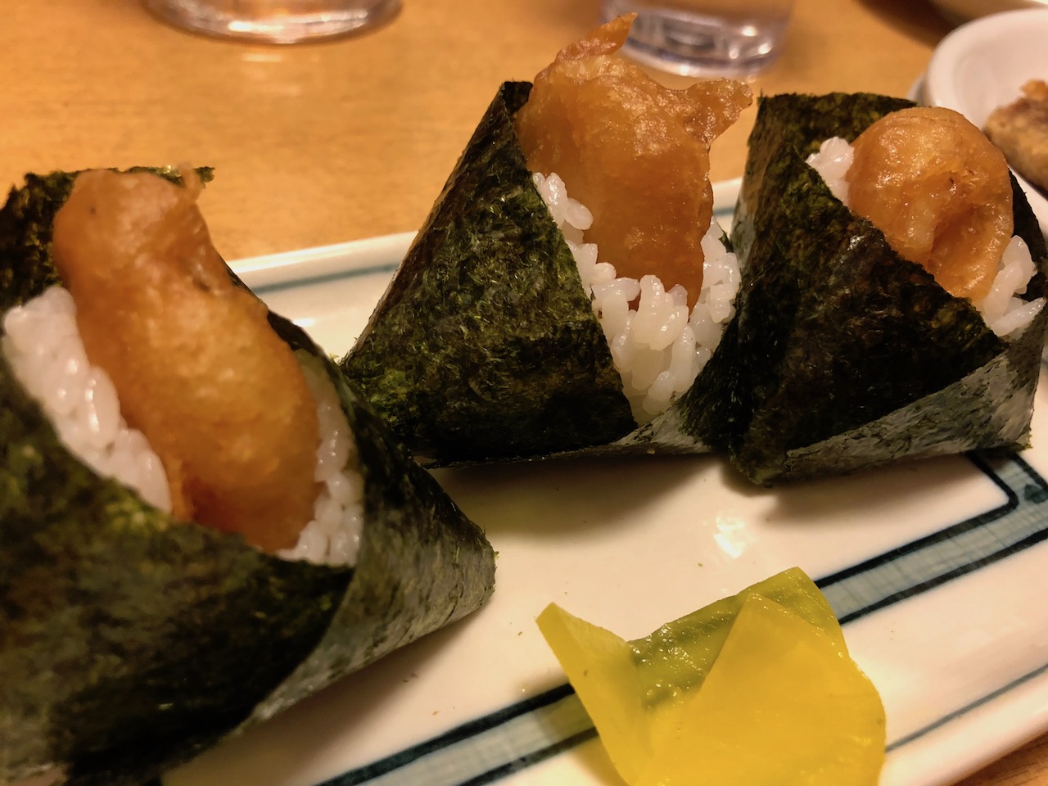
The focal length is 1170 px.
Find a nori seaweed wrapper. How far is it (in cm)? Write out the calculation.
Location: (498, 327)
Endpoints: (463, 151), (539, 456)
Apparent size = √((539 − 463)² + (456 − 151)²) = 314 px
True size ≈ 5.2 cm
Depth = focal length × true size ÷ apparent size = 1170 × 5.2 ÷ 314 = 19.4 cm
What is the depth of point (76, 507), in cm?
14.4
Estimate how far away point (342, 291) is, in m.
0.233
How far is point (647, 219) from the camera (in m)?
0.199
